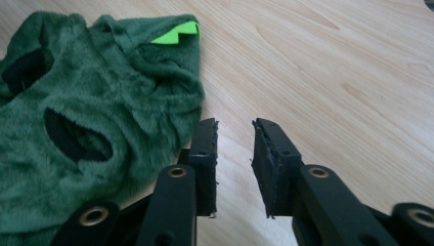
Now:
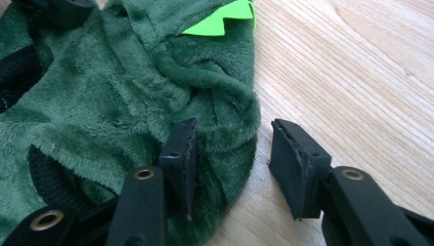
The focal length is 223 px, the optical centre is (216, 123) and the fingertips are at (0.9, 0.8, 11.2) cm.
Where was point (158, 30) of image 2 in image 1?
[133, 40]
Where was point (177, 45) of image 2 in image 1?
[147, 50]
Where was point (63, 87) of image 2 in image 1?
[65, 77]
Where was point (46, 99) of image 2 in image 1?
[52, 85]
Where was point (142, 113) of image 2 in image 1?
[119, 89]
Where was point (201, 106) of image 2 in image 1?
[163, 90]
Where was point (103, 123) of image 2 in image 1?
[94, 96]
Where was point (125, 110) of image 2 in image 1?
[108, 88]
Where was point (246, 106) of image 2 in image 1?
[193, 86]
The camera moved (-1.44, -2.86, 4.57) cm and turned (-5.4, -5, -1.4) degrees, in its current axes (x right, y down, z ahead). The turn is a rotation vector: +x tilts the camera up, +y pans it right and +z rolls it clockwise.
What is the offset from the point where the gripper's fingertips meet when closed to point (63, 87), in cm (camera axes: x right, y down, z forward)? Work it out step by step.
Match in image 1: (65, 77)
Lens distortion: small
With the camera's turn undone = (65, 77) rotated by (5.4, 5, 1.4) degrees = (90, 54)
Shift in y = 54 - 87 = -33 px
Pixels from centre = 54 - 123 = -69 px
Depth = (focal length * move down - pixels from centre * move ahead) / shift = (223 * (-2.86) - (-69) * 4.57) / (-33) = (-637.78 - (-315.33)) / (-33) = -322.45 / (-33) = 9.8 cm
Right of the camera = (x - centre x) * depth / focal length = (63 - 216) * 9.8 / 223 = -6.7 cm
Down from the camera = (y - centre y) * depth / focal length = (87 - 123) * 9.8 / 223 = -1.6 cm
From the fingertips = (right, down, depth) - fingertips = (-6.7, -1.6, 9.8) - (0.9, 0.8, 11.2) = (-7.6, -2.4, -1.4) cm
Between the fingers? no
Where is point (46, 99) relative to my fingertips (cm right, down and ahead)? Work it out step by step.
Match in image 1: (52, 85)
Lens distortion: small
With the camera's turn undone = (52, 85) rotated by (5.4, 5, 1.4) degrees = (78, 62)
Shift in y = 62 - 99 = -37 px
Pixels from centre = 62 - 123 = -61 px
Depth = (focal length * move down - pixels from centre * move ahead) / shift = (223 * (-2.86) - (-61) * 4.57) / (-37) = (-637.78 - (-278.77)) / (-37) = -359.01 / (-37) = 9.7 cm
Right of the camera = (x - centre x) * depth / focal length = (46 - 216) * 9.7 / 223 = -7.4 cm
Down from the camera = (y - centre y) * depth / focal length = (99 - 123) * 9.7 / 223 = -1.0 cm
From the fingertips = (right, down, depth) - fingertips = (-7.4, -1.0, 9.7) - (0.9, 0.8, 11.2) = (-8.3, -1.8, -1.5) cm
Between the fingers? no
